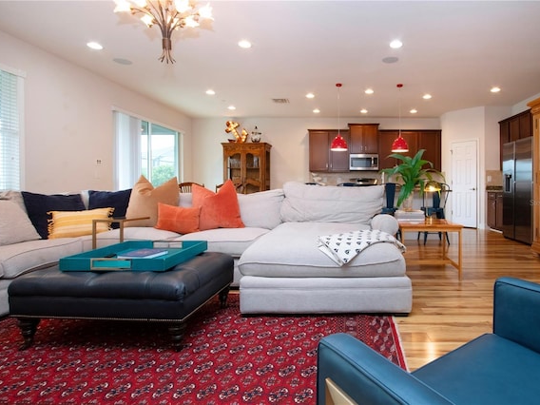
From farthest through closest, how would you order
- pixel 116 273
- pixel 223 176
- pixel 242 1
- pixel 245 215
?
pixel 223 176 → pixel 245 215 → pixel 242 1 → pixel 116 273

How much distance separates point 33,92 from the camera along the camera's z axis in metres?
3.72

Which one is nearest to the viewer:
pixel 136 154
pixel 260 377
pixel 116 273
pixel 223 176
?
pixel 260 377

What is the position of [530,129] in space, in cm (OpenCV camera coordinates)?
(464, -130, 577)

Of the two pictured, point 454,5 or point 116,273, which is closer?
point 116,273

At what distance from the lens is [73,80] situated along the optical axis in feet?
14.3

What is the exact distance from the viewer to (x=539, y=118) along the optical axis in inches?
162

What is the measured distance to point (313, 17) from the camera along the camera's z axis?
10.5 feet

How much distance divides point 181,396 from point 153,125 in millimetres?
6142

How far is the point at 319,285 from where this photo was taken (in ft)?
7.10

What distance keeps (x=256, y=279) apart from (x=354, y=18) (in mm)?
2784

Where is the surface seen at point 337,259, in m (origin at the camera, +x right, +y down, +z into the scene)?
(0.45, 0.38, 2.13)

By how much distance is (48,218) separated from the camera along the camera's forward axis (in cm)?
295

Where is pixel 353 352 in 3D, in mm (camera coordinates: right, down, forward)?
(158, 286, 604)

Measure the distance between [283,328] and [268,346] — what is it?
0.26 m

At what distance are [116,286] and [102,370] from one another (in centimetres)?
40

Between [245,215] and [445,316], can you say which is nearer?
[445,316]

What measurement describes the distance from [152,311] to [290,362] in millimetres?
770

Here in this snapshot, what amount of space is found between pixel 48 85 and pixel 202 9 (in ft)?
8.93

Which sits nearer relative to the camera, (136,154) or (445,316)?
(445,316)

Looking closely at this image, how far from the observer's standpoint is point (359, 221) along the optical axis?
3301 mm

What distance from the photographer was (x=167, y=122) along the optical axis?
6.98m

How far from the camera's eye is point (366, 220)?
3.31m
